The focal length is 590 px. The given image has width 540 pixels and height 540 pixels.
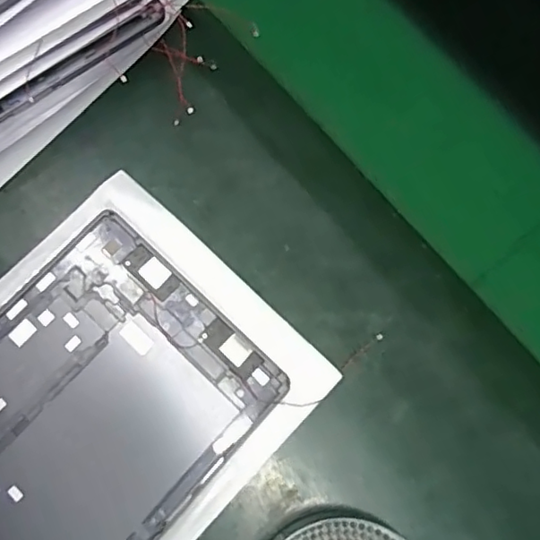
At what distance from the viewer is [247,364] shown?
0.381 meters

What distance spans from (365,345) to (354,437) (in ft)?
0.190

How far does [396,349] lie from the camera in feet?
1.308

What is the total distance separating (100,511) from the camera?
0.351m

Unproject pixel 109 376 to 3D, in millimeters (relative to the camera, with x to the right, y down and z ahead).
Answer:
(-103, 67, 364)

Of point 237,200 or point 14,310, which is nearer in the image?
point 14,310

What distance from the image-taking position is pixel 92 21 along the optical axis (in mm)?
345

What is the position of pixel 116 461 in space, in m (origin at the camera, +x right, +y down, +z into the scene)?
(-0.096, 0.118, 0.357)

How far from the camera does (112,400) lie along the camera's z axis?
0.363 meters

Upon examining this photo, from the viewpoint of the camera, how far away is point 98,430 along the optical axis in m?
0.359

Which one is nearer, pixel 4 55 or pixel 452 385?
pixel 4 55

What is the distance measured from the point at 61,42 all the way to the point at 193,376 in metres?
0.225

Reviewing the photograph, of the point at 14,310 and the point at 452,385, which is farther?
the point at 452,385

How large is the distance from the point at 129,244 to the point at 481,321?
23.6 cm

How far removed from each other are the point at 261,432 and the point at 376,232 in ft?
0.505

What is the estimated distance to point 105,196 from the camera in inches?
15.13

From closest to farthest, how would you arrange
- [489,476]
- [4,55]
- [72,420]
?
[4,55]
[72,420]
[489,476]

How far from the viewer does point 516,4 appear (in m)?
0.491

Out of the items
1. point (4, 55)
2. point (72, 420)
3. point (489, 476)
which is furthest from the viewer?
point (489, 476)

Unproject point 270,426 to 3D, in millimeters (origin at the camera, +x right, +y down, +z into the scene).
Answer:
(-2, 97, 377)

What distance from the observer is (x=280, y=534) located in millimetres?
370

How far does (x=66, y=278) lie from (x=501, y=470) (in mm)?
297

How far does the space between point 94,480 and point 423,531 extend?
0.201 metres
